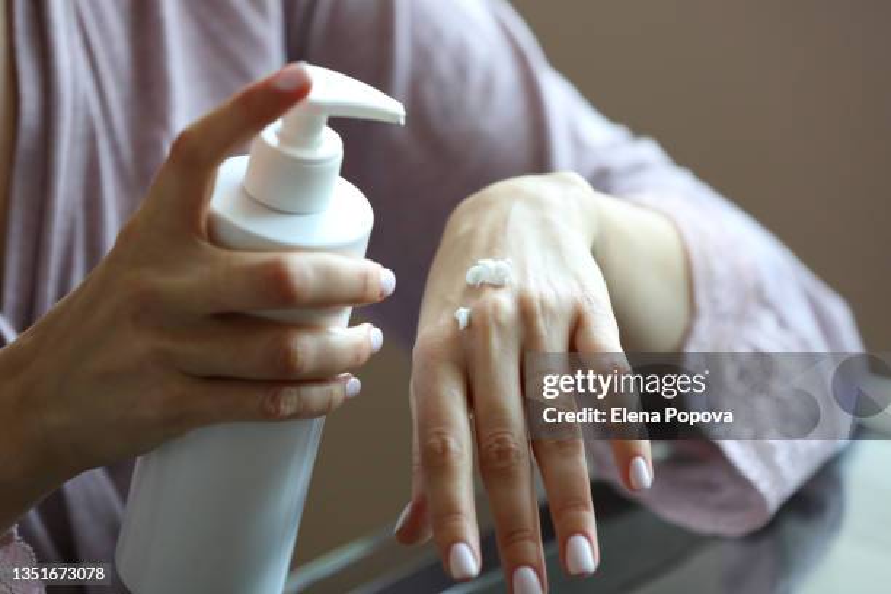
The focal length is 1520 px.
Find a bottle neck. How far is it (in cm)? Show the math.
Position in the image: (293, 172)
Edges: (245, 176), (339, 168)
Size in pixels = √((339 − 245)² + (176 − 168)²) = 94 px
Real size ≈ 2.7 cm
Depth = focal length × real size ÷ size in pixels = 1520 × 2.7 ÷ 94 = 43.7 cm
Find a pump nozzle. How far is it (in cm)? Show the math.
Position in the image: (312, 143)
Edges: (259, 201), (364, 83)
Size in pixels = √((364 − 259)² + (201 − 83)²) = 158 px
Real size ≈ 4.6 cm
Depth = focal length × real size ÷ size in pixels = 1520 × 4.6 ÷ 158 = 44.3 cm
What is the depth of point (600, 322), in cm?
50.8
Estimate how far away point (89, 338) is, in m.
0.46
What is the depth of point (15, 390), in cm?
48.6
